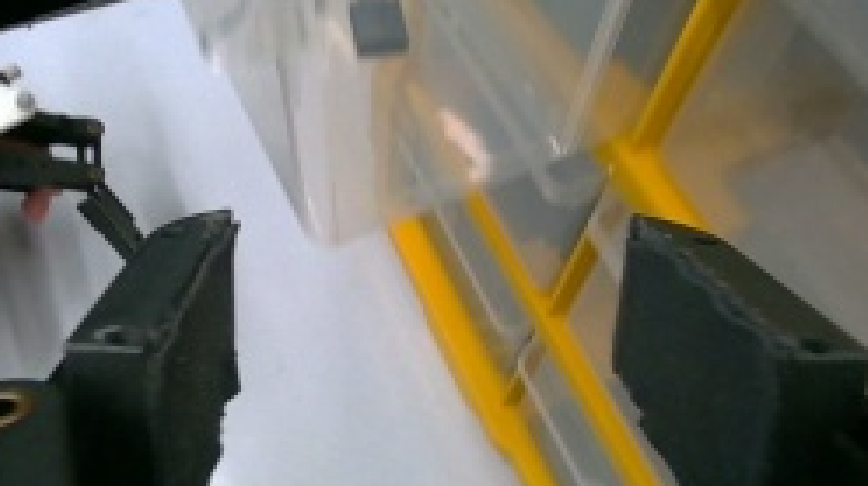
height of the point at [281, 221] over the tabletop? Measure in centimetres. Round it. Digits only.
0
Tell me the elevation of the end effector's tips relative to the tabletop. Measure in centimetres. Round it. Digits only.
28
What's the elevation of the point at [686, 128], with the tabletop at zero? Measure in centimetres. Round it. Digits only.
23
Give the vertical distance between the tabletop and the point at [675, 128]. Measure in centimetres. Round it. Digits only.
23
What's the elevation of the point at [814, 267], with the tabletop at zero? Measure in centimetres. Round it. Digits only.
23
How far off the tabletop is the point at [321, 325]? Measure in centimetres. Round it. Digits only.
0
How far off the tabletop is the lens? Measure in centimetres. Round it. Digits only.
37
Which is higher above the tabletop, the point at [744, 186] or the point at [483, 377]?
point at [744, 186]
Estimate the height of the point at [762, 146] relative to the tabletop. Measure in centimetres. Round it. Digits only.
24
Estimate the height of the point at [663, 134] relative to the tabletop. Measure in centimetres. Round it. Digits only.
23
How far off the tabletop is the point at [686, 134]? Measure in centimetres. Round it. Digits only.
23
